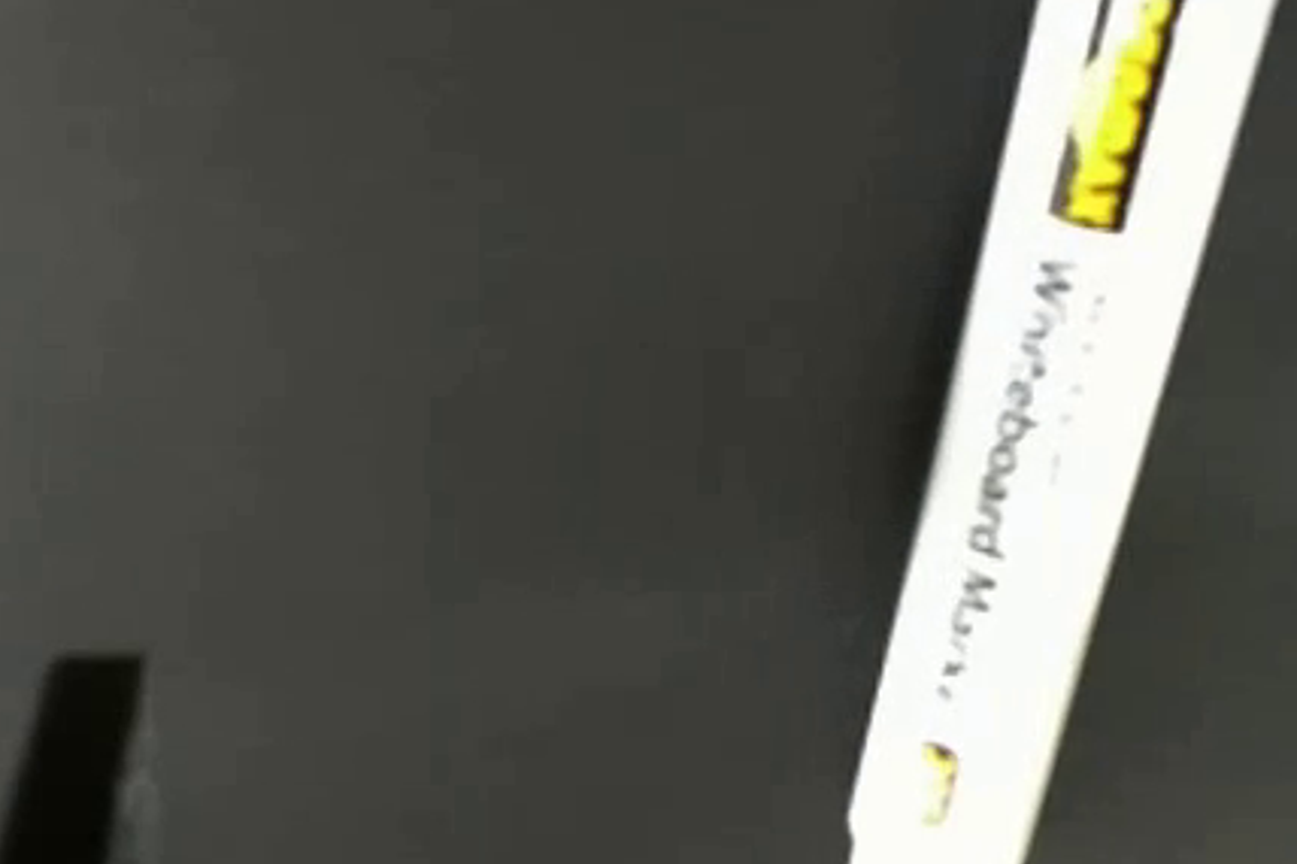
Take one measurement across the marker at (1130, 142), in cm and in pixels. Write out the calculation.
Physical size ≈ 1.6 cm
Edges: (1010, 110), (1229, 169)
Apparent size = √((1229 − 1010)² + (169 − 110)²) = 227 px
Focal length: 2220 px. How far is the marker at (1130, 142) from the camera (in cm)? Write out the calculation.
Distance from the camera = focal length × physical size / apparent size = 2220 × 1.6 / 227 = 15.6 cm
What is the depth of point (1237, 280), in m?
0.18
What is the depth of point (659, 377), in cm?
18.7
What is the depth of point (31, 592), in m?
0.20
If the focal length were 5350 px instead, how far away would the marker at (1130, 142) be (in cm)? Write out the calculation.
Distance from the camera = focal length × physical size / apparent size = 5350 × 1.6 / 227 = 37.7 cm
